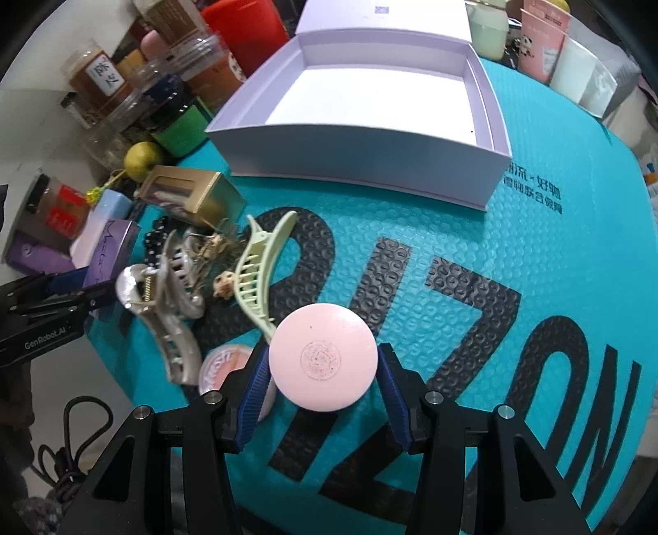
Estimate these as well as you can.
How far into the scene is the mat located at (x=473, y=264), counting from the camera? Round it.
roughly 0.15 m

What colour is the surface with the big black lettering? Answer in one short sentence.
It is turquoise.

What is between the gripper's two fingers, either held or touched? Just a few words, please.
A round pale pink case

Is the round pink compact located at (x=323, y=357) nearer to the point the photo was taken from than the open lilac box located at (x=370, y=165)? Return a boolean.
true

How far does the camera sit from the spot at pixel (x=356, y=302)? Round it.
roughly 0.16 m

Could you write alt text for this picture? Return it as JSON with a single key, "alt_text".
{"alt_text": "A black gripper reaches over a cluttered round table with an open box, hair clips, jars and small cosmetics on a printed surface."}

